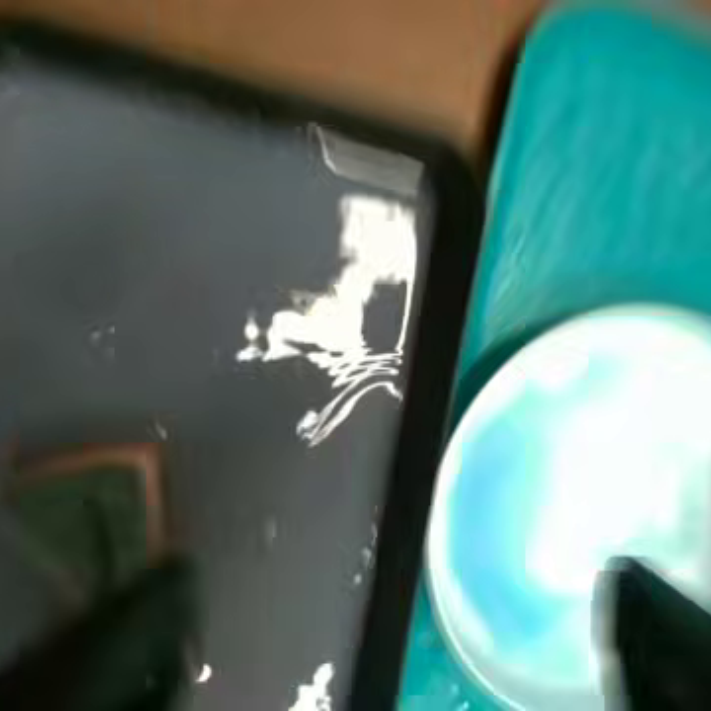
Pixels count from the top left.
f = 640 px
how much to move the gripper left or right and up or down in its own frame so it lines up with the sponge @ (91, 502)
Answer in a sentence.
It's 10.4 cm to the left and 6.6 cm down in the gripper's frame.
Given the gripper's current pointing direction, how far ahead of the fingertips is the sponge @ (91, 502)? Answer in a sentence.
For the fingertips to be even with the sponge @ (91, 502), the arm must advance 10.0 cm.
